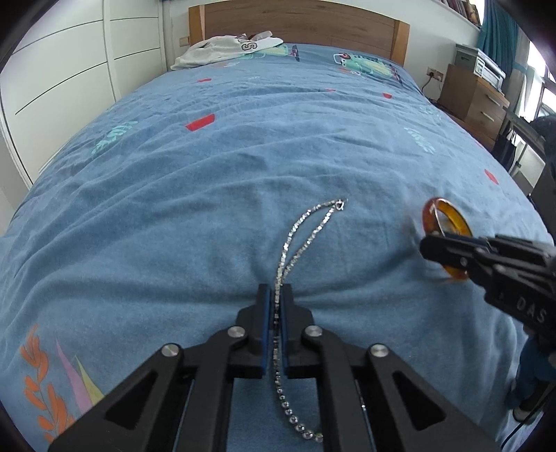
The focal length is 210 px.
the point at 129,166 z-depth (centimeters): 17.8
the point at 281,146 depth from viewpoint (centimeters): 20.1
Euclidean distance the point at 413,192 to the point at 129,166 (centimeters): 28.7
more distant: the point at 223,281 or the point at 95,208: point at 95,208
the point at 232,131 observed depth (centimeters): 22.1
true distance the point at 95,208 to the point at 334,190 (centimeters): 22.1
